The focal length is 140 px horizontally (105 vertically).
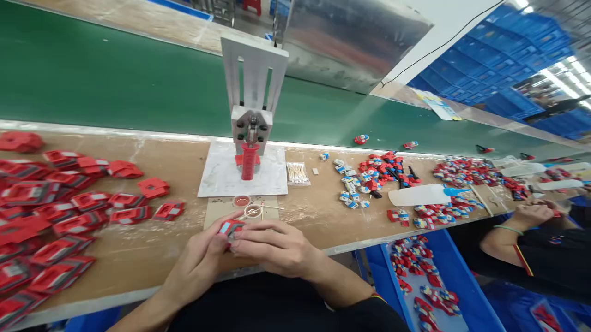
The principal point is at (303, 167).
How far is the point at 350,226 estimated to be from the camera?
411mm

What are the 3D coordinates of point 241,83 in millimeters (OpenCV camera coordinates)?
(-82, -146, 190)

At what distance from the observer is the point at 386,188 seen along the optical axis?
1.774 feet

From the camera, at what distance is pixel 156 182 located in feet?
0.976

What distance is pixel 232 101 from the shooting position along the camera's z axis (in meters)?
0.216

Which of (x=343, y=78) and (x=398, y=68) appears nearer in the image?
(x=343, y=78)

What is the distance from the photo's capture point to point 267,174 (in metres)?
0.386

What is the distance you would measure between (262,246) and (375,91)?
4.947 ft

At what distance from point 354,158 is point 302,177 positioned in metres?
0.256

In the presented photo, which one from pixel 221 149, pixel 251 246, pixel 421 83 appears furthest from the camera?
pixel 421 83

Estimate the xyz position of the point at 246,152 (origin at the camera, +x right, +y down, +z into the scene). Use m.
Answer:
(-0.086, -0.028, 0.215)

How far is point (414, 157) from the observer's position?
0.725 m

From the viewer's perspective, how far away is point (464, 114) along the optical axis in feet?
5.423

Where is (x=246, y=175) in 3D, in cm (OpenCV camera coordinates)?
(-9.8, 1.9, 24.7)

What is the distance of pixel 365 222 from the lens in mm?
435

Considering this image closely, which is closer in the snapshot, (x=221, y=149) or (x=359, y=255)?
(x=221, y=149)

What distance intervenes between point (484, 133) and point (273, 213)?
7.881ft

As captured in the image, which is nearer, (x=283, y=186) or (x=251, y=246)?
(x=251, y=246)

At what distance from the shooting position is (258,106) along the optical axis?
230 mm

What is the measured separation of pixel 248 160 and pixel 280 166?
0.612ft

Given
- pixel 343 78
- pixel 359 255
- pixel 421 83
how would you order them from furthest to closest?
pixel 421 83, pixel 343 78, pixel 359 255

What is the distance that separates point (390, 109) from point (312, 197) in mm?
1280

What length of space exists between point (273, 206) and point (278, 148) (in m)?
0.224
